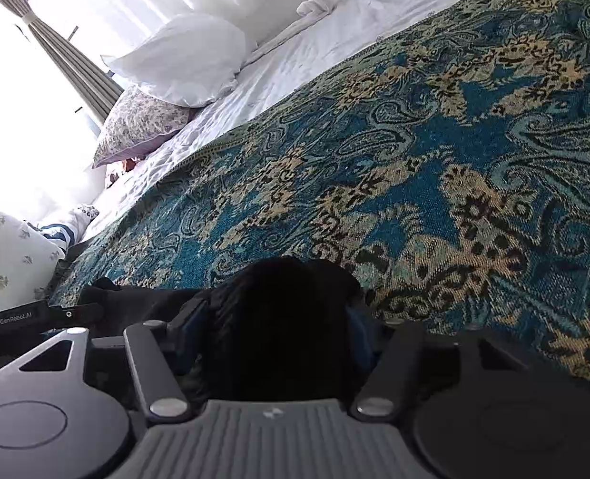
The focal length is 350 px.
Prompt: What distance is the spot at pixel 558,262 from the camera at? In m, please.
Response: 0.107 m

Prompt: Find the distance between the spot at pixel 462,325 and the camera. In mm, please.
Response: 121 mm

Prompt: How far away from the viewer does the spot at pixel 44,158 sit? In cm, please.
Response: 145.6 cm

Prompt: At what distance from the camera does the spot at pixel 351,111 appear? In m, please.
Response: 0.311 m

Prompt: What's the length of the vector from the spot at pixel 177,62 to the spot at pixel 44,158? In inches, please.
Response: 42.4 in

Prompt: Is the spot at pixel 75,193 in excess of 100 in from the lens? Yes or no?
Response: no

